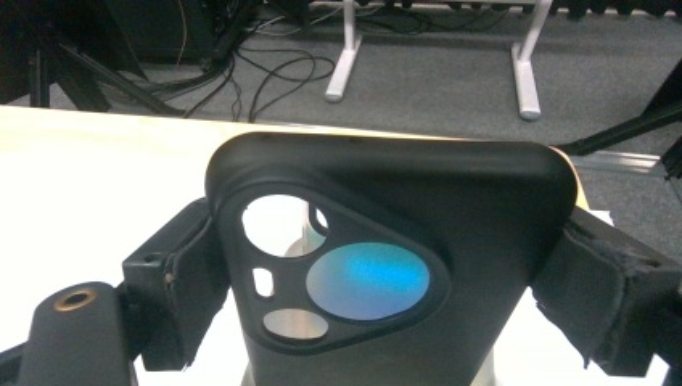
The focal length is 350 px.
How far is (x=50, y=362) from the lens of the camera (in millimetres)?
49

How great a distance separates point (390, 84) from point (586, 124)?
2.491ft

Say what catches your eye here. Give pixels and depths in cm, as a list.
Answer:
- black phone case (402, 242): 7.4 cm

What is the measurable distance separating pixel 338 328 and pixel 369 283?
1.7 cm

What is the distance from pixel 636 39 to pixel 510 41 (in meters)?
0.56

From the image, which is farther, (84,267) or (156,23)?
(156,23)

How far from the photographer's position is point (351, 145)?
0.07 m

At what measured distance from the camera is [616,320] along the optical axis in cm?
6.5

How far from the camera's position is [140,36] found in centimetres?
133.0

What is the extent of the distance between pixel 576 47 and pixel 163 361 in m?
2.02

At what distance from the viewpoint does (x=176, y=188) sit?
12.68 inches

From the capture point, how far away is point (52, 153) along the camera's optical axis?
0.36 meters

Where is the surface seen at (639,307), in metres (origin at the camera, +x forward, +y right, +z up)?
(0.063, 0.054, -0.021)

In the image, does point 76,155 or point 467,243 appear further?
point 76,155

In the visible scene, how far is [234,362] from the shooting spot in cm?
22.4

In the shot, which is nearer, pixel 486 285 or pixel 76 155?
pixel 486 285

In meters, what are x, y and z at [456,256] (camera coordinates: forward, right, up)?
(0.078, 0.026, -0.014)

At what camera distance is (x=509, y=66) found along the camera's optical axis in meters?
1.53
